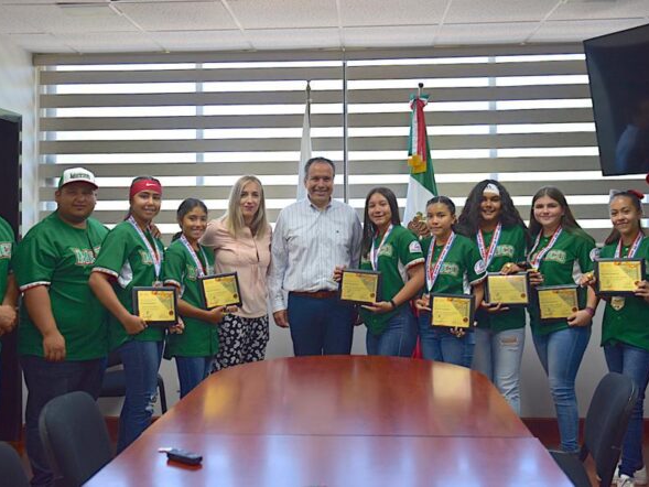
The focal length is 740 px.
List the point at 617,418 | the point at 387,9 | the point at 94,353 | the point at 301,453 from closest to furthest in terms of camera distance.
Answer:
1. the point at 301,453
2. the point at 617,418
3. the point at 94,353
4. the point at 387,9

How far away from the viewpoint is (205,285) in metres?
3.90

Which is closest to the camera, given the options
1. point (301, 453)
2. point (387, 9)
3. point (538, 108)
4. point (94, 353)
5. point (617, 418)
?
point (301, 453)

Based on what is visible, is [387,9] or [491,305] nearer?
[491,305]

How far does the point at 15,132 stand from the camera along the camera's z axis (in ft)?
17.9

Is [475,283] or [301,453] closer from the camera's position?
[301,453]

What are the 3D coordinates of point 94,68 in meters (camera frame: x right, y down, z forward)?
(-1.80, -1.37, 5.82)

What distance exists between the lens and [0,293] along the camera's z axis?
3.58 meters

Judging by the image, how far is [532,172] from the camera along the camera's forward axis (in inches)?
221

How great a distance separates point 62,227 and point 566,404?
2.78 metres

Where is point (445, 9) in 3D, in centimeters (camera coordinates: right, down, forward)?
(77, -149, 474)

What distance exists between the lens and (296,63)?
5.78m

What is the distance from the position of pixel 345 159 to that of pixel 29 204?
2.42m

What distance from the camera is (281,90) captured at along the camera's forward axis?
5.72 meters

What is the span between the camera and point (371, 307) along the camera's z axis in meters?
4.07

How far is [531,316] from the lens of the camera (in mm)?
4193

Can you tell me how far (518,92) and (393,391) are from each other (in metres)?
3.55

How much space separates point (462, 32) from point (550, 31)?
63 cm

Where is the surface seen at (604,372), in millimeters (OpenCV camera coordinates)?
(1982, 917, 5251)

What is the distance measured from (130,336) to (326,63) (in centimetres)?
291

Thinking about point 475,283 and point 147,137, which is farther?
point 147,137

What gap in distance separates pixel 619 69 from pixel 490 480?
342cm

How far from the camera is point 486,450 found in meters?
1.97
